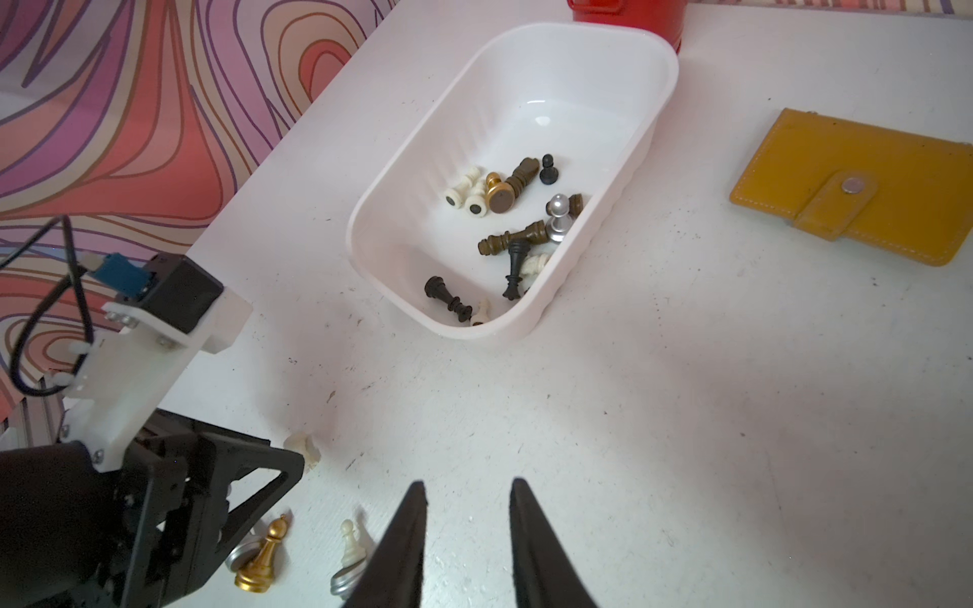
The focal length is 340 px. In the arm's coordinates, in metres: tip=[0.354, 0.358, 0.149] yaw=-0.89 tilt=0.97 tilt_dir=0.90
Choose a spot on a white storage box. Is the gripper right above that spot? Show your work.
White storage box: pixel (567, 121)
Spot straight below the gripper: (538, 492)
Offset right in the picture: about 0.051 m
Offset up in the picture: about 0.289 m
Picture right, in the arm's axes = (cos(yaw), sin(yaw)) = (cos(-0.89), sin(-0.89)) = (0.629, -0.777)
Picture up, in the arm's axes = (-sin(yaw), cos(yaw)) = (0.777, 0.629)
Move = offset right * picture right + offset up * picture up = 0.051 * (0.629, -0.777) + 0.289 * (0.777, 0.629) = (0.257, 0.142) m
Target = tip + move = (0.354, 0.358) + (0.257, 0.142) = (0.611, 0.500) m
Distance to move = sqrt(0.257^2 + 0.142^2) = 0.294 m
Lined up (within 0.02 m)? 0.294 >= 0.02, so no
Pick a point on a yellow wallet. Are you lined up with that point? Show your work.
Yellow wallet: pixel (853, 189)
Spot straight below the gripper: (538, 492)
Offset right in the picture: about 0.203 m
Offset up in the picture: about 0.152 m
Picture right, in the arm's axes = (cos(yaw), sin(yaw)) = (cos(-0.89), sin(-0.89)) = (0.629, -0.777)
Picture up, in the arm's axes = (-sin(yaw), cos(yaw)) = (0.777, 0.629)
Move = offset right * picture right + offset up * picture up = 0.203 * (0.629, -0.777) + 0.152 * (0.777, 0.629) = (0.246, -0.062) m
Target = tip + move = (0.354, 0.358) + (0.246, -0.062) = (0.600, 0.296) m
Distance to move = sqrt(0.246^2 + (-0.062)^2) = 0.254 m
Lined up (within 0.02 m)? 0.254 >= 0.02, so no
